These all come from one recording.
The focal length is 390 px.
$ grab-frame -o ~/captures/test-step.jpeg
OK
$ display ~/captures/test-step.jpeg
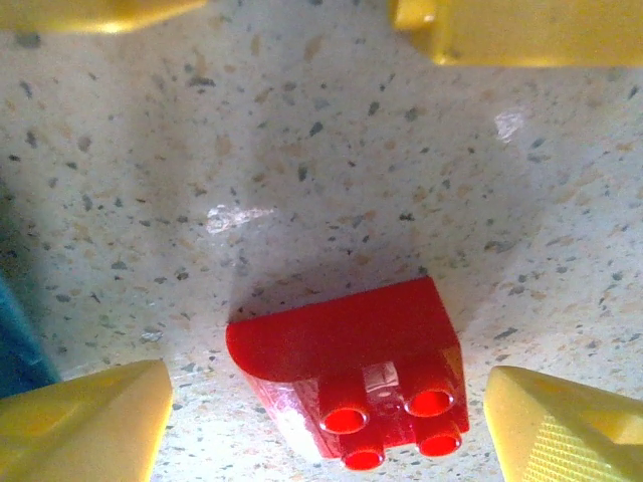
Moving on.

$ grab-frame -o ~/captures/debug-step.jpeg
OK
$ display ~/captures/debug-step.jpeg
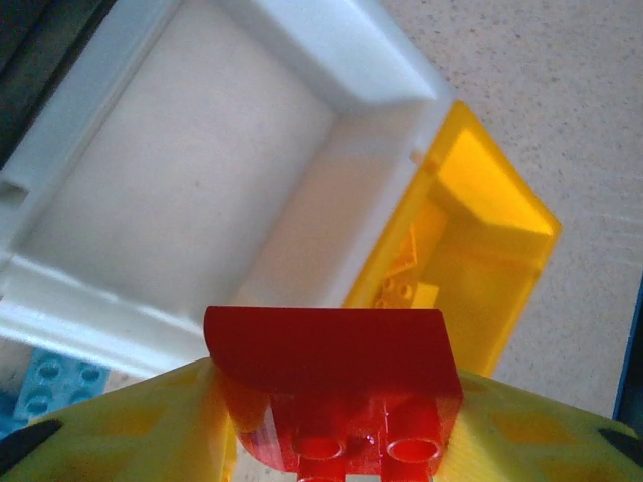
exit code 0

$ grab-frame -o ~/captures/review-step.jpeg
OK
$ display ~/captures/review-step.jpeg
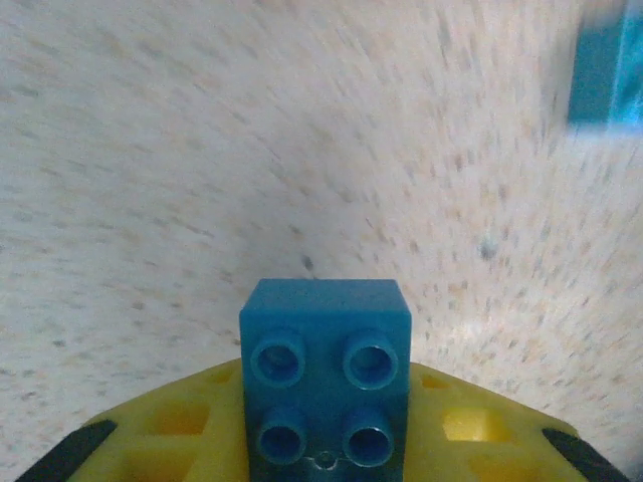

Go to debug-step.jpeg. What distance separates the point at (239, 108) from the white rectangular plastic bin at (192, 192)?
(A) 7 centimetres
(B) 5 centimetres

(B) 5 centimetres

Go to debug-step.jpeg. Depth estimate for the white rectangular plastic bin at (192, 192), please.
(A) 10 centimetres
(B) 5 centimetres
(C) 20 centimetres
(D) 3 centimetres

(C) 20 centimetres

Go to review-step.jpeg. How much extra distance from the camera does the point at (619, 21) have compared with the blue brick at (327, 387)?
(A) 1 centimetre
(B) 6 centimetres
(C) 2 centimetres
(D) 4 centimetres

(D) 4 centimetres

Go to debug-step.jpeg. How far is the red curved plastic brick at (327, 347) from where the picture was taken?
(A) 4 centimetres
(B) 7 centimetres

(B) 7 centimetres

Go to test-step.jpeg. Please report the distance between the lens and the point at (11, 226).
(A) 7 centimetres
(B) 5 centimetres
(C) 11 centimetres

(A) 7 centimetres

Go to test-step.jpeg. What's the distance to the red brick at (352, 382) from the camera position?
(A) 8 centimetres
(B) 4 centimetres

(A) 8 centimetres

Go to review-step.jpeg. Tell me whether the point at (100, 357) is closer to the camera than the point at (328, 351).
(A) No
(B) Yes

(A) No

